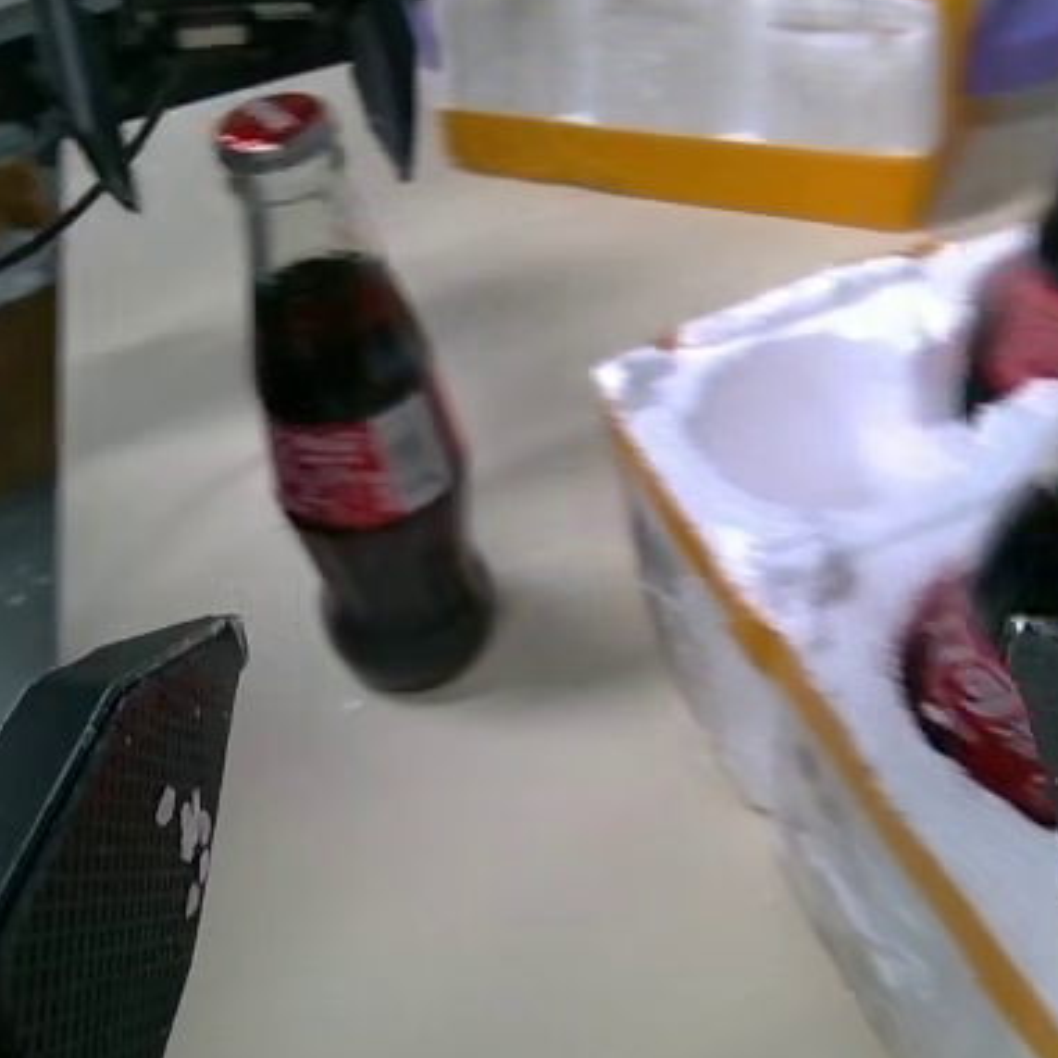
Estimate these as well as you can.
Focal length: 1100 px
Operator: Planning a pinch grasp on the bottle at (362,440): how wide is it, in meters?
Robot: 0.046
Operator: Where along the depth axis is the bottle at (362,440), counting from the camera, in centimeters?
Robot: 28.2
